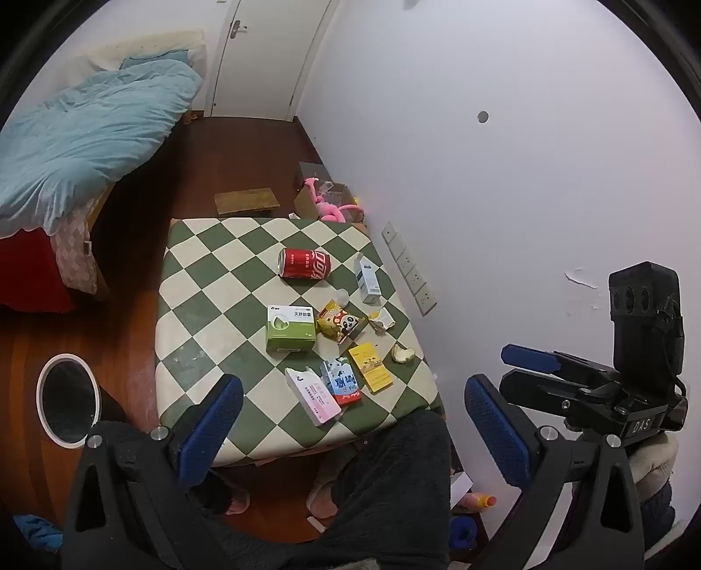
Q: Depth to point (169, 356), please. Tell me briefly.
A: Point (169, 356) is at a depth of 0.396 metres.
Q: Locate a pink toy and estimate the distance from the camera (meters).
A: (325, 207), 1.203 metres
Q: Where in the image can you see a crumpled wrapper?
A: (382, 319)
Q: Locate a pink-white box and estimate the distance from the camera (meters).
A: (312, 395), 0.434 metres
